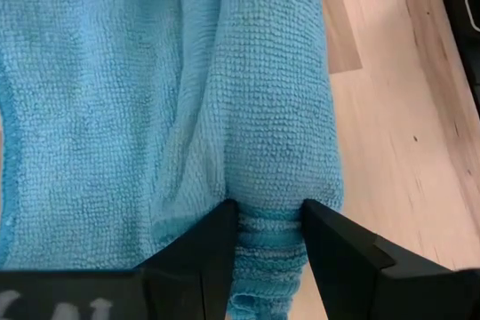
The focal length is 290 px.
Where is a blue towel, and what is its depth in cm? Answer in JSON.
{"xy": [163, 93], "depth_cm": 11.3}
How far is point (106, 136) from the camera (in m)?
0.108
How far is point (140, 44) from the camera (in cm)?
11.4
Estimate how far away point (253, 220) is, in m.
0.101
